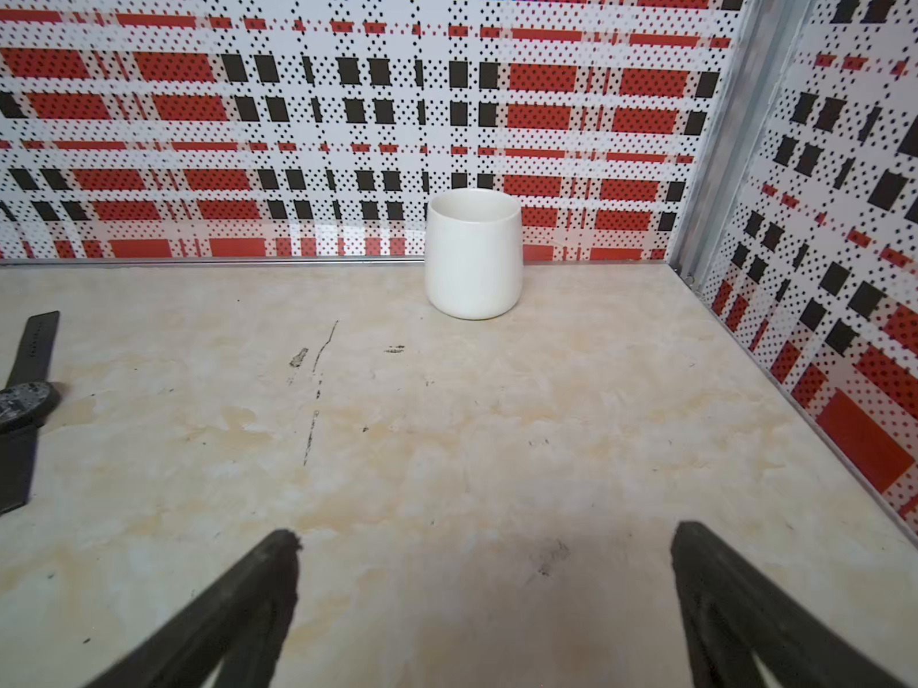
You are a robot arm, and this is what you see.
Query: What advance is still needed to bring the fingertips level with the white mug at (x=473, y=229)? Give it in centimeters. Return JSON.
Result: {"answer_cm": 25.0}
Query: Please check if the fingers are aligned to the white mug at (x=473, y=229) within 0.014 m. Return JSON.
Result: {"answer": false}
